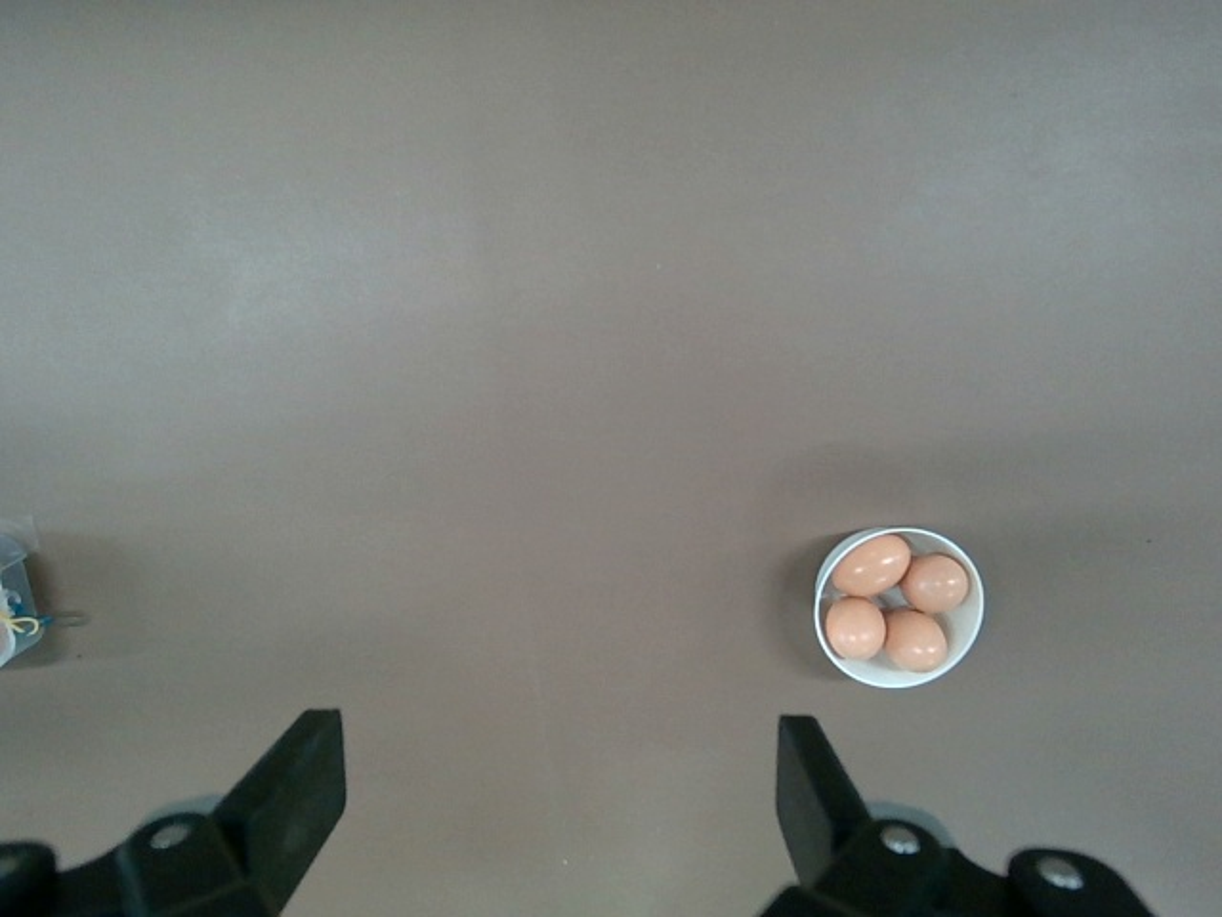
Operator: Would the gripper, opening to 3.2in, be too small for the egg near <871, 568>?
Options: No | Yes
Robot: No
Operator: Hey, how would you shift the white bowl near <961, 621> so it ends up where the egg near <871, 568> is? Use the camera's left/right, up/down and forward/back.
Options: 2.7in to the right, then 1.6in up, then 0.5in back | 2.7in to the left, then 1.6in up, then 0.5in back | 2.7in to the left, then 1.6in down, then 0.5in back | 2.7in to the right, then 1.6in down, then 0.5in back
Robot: 2.7in to the left, then 1.6in up, then 0.5in back
